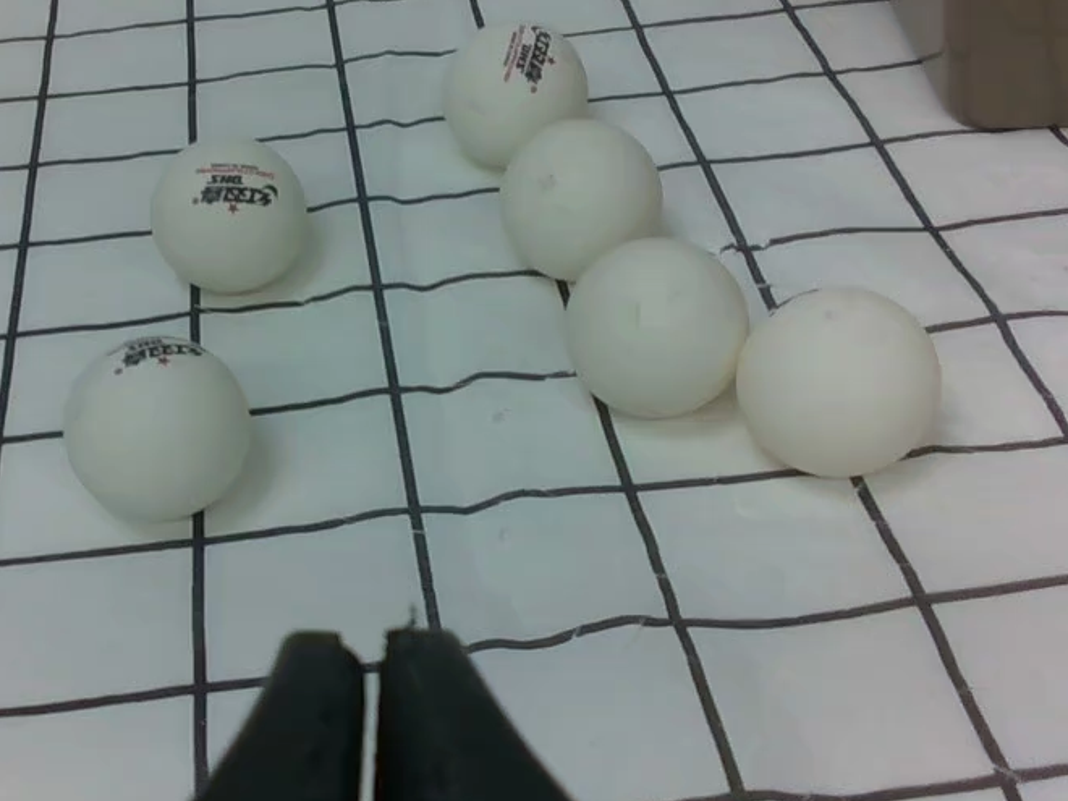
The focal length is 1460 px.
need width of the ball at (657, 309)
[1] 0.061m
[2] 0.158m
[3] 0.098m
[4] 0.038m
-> [4] 0.038m
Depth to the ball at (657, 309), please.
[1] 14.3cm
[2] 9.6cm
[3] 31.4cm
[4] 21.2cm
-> [3] 31.4cm
